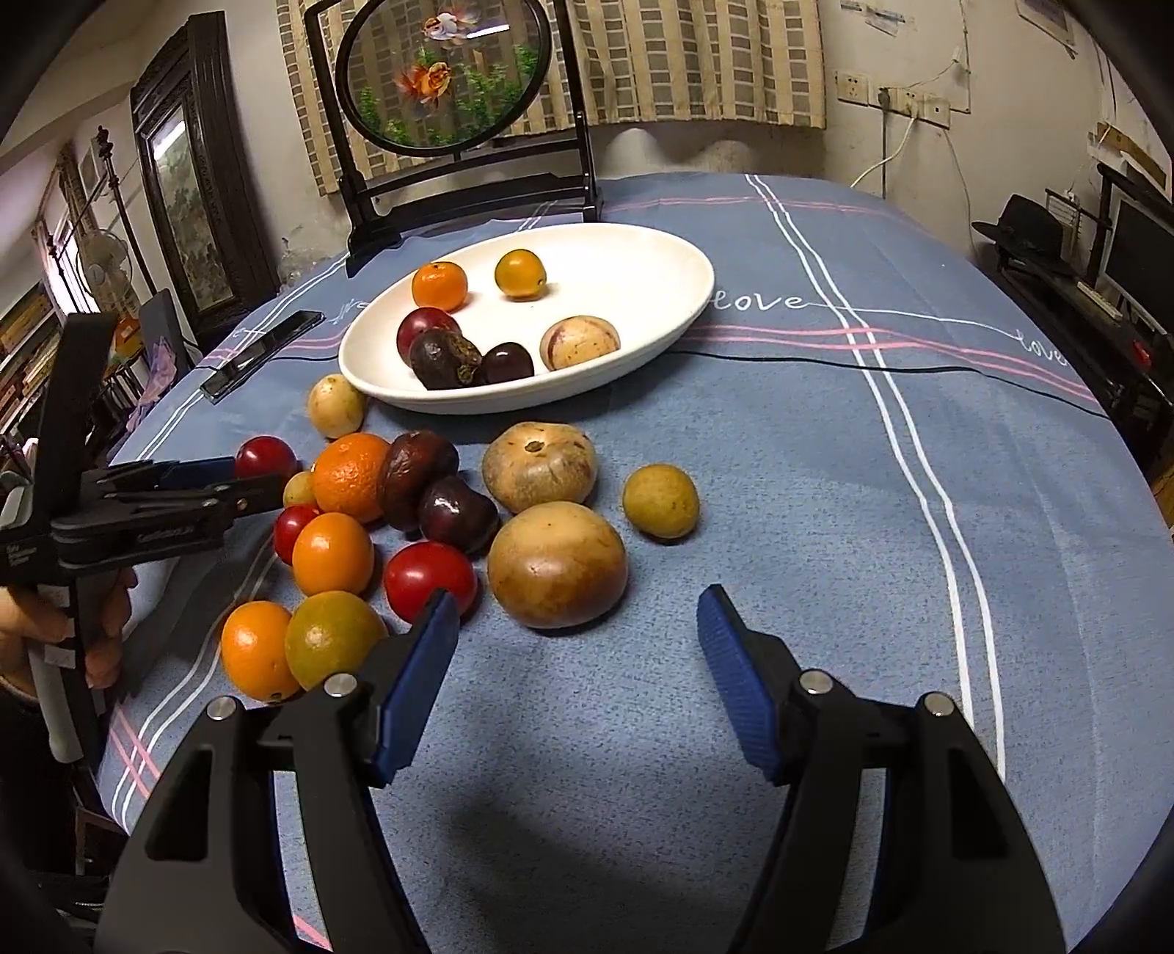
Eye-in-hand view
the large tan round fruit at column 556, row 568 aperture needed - 2 inches.
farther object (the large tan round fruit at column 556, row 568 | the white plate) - The white plate.
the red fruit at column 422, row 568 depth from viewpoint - 6 inches.
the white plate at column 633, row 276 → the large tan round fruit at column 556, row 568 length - 10 inches.
